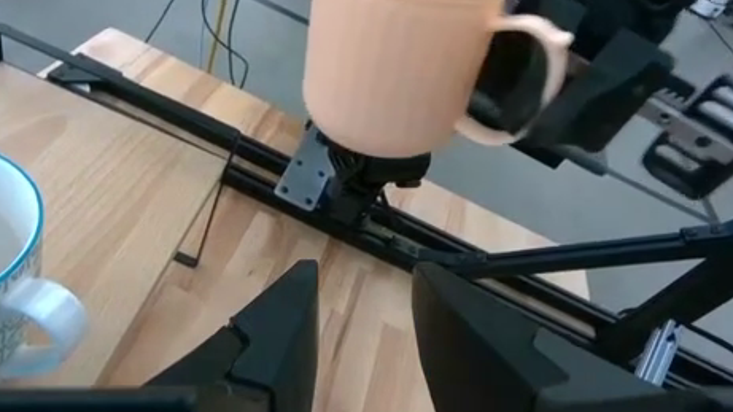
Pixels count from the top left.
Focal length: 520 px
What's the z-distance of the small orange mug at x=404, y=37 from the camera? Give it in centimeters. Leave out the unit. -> 20.5
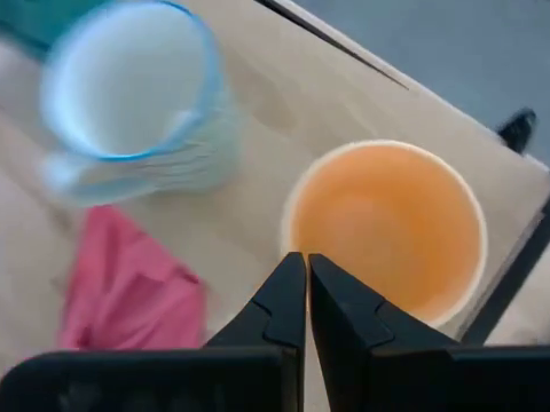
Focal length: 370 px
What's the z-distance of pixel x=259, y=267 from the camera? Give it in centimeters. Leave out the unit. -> 25.3
